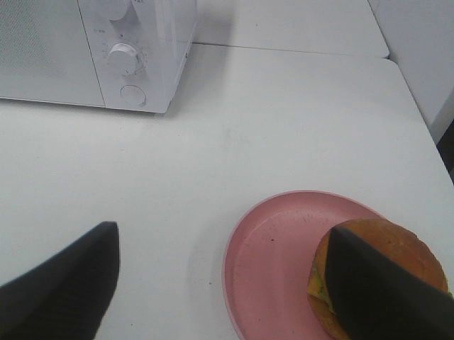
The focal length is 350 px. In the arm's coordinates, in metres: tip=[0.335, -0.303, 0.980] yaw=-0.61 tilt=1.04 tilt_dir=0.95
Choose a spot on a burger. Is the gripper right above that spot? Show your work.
Burger: pixel (402, 248)
Going straight down, the gripper lands: below the picture
Error right in the picture ≈ 0.151 m
Error up in the picture ≈ 0.070 m
Picture right, in the arm's axes = (cos(yaw), sin(yaw)) = (cos(-0.61), sin(-0.61)) = (0.820, -0.573)
Picture up, in the arm's axes = (-sin(yaw), cos(yaw)) = (0.573, 0.820)
Move = error right · picture right + error up · picture up = 0.151 · (0.820, -0.573) + 0.070 · (0.573, 0.820) = (0.164, -0.029) m
Target = tip + move = (0.335, -0.303) + (0.164, -0.029) = (0.499, -0.332) m
Length of the move = √(0.164² + (-0.029)²) = 0.167 m
Lined up (within 0.02 m)? 0.167 ≥ 0.02, so no
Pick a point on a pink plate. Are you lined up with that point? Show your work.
Pink plate: pixel (284, 269)
Going straight down, the gripper lands: below the picture
Error right in the picture ≈ 0.074 m
Error up in the picture ≈ 0.090 m
Picture right, in the arm's axes = (cos(yaw), sin(yaw)) = (cos(-0.61), sin(-0.61)) = (0.820, -0.573)
Picture up, in the arm's axes = (-sin(yaw), cos(yaw)) = (0.573, 0.820)
Move = error right · picture right + error up · picture up = 0.074 · (0.820, -0.573) + 0.090 · (0.573, 0.820) = (0.112, 0.031) m
Target = tip + move = (0.335, -0.303) + (0.112, 0.031) = (0.447, -0.272) m
Length of the move = √(0.112² + 0.031²) = 0.116 m
Lined up (within 0.02 m)? 0.116 ≥ 0.02, so no
